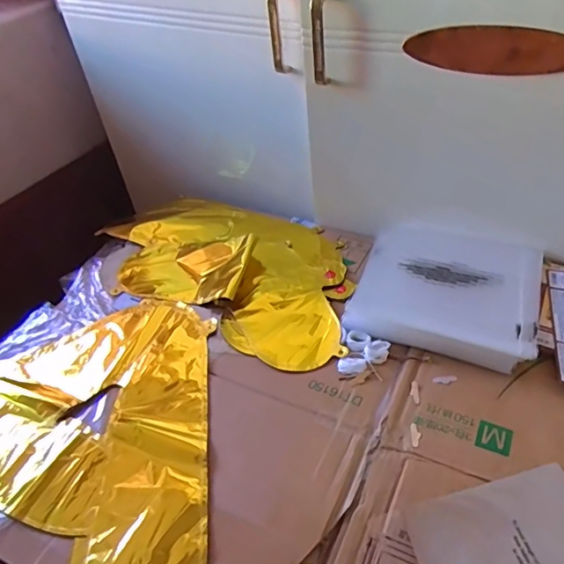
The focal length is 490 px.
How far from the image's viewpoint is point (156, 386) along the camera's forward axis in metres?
0.574

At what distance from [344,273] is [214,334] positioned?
0.201m

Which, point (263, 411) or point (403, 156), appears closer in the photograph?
point (263, 411)

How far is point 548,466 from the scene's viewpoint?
44.9 cm

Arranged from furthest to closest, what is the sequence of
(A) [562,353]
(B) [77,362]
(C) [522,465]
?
(B) [77,362] > (A) [562,353] > (C) [522,465]

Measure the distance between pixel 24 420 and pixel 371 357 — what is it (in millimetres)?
397

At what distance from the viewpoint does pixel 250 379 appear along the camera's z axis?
1.877 ft

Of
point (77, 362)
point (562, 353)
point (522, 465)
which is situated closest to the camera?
point (522, 465)

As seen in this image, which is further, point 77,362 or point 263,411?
point 77,362

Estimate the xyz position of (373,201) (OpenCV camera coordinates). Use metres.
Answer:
(0.135, -0.118, 0.721)

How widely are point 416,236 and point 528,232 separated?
0.490ft

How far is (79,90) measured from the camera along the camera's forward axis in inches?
47.02

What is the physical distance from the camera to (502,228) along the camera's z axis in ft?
2.180

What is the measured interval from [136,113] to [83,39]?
16.4 cm

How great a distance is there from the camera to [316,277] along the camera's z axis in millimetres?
679

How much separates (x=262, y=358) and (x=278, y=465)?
136 mm

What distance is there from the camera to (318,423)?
1.703 feet

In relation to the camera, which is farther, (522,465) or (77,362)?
(77,362)

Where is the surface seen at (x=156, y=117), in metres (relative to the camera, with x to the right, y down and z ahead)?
(-0.258, -0.339, 1.052)

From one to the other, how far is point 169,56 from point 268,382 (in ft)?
2.313

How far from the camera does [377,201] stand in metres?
0.721

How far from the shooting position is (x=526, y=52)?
1.755 feet

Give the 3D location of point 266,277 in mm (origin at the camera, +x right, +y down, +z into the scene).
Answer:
(-21, -6, 696)
